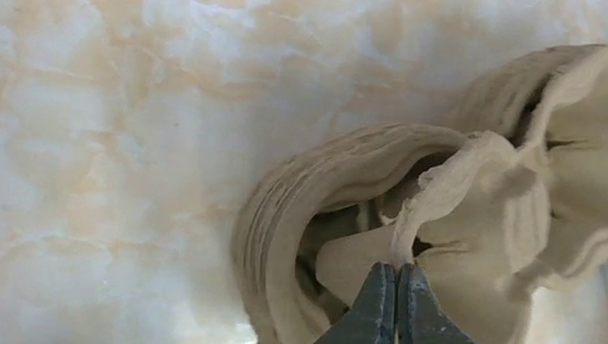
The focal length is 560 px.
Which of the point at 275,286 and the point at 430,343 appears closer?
the point at 430,343

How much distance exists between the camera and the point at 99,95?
0.230 metres

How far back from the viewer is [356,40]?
275 mm

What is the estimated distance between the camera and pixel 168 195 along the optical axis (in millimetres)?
245

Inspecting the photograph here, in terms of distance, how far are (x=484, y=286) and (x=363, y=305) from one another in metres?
0.108

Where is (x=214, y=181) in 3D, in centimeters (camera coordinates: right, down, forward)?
(-3.8, 0.4, 25.3)

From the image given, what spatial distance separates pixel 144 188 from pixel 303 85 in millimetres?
83

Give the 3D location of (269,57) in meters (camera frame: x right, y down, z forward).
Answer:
(-0.014, -0.051, 0.257)

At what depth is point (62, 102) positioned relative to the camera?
0.738 feet

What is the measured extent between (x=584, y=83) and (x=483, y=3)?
4.70 inches

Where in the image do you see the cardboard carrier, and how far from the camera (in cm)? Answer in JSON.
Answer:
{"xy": [488, 193], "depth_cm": 18.9}

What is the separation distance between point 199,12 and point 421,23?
4.52 inches

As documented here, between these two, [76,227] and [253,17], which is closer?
[76,227]

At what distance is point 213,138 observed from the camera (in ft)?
0.822

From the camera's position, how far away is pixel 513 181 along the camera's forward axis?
0.614 ft

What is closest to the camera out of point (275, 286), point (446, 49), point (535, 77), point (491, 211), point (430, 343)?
point (430, 343)

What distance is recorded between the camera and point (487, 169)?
17.8 cm

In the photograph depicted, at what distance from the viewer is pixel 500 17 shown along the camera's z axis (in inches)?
12.37
